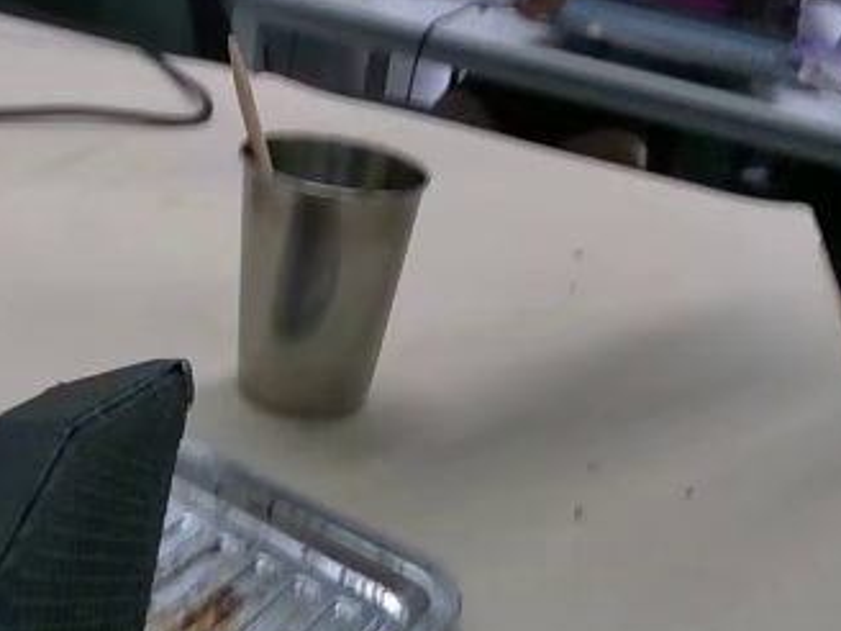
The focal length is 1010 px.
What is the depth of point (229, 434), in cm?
33.2
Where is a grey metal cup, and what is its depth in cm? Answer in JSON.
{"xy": [329, 219], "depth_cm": 32.3}
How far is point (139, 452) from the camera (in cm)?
8.9
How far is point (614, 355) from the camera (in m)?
0.444
